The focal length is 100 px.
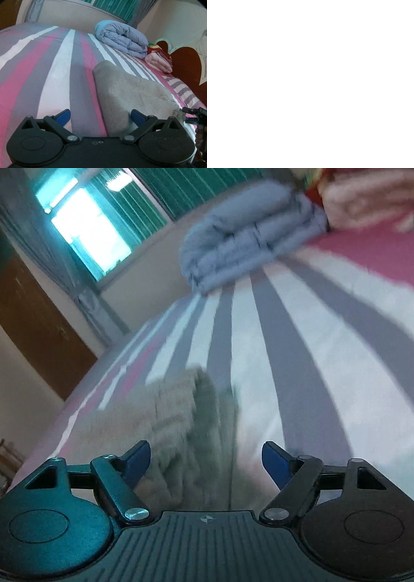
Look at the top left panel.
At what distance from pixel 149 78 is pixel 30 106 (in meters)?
0.54

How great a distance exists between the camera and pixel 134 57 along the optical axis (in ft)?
2.84

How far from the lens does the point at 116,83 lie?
195mm

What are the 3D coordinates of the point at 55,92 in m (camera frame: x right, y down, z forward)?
(-0.086, 0.008, 0.168)

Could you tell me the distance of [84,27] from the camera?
1.32 meters

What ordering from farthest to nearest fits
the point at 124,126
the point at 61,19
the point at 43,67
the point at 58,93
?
the point at 61,19, the point at 43,67, the point at 58,93, the point at 124,126

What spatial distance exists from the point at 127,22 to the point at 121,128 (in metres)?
1.94

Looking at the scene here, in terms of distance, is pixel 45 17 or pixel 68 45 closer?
pixel 68 45

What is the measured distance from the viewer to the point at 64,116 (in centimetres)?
11.5

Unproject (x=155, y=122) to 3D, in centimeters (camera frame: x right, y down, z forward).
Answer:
(5.4, 3.5, 8.1)

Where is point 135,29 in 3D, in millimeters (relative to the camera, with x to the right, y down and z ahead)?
(316, -552, 745)

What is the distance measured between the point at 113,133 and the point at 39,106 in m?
0.12

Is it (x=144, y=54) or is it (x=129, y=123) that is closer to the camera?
(x=129, y=123)

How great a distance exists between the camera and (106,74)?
0.703 ft

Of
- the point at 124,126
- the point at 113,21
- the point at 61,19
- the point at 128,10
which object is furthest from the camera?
the point at 128,10

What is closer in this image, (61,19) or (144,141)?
(144,141)

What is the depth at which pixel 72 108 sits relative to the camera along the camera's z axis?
156 millimetres

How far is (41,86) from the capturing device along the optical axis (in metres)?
0.16

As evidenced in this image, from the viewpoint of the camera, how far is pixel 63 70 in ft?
0.76

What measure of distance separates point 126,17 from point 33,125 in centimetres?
201.5

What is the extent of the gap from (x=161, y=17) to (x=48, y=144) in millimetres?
2226

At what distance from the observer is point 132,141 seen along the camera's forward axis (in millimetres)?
57

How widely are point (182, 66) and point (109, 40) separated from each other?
1033 mm
